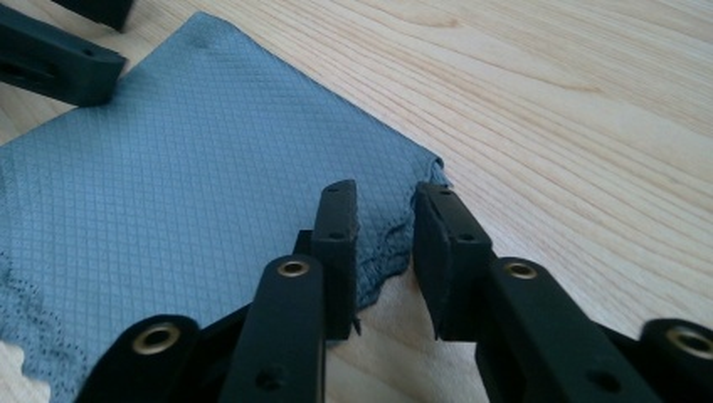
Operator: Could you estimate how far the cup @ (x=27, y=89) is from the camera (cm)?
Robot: I don't see the cup anywhere in the frame.
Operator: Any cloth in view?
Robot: yes
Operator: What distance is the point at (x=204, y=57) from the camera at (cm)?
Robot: approx. 14.9 cm
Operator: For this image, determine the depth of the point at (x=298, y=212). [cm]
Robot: approx. 10.2 cm
